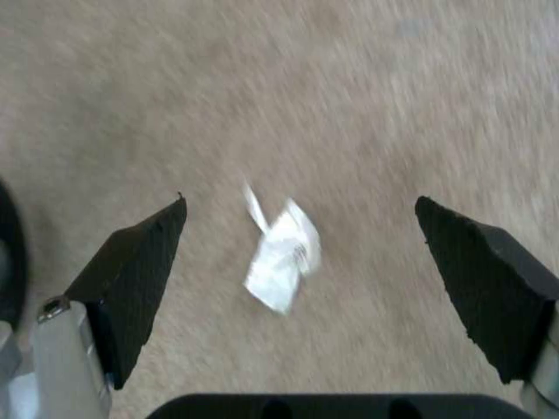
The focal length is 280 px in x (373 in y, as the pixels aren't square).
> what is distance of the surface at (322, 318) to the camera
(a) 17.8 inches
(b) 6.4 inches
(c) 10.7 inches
c
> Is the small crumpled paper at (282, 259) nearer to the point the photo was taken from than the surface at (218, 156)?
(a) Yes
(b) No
a
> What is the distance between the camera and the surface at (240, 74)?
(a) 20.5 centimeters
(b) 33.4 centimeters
b
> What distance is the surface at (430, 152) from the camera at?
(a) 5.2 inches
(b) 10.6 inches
b
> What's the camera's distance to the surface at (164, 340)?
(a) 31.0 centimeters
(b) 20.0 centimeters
a
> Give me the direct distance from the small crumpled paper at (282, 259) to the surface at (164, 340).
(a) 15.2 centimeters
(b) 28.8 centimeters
a
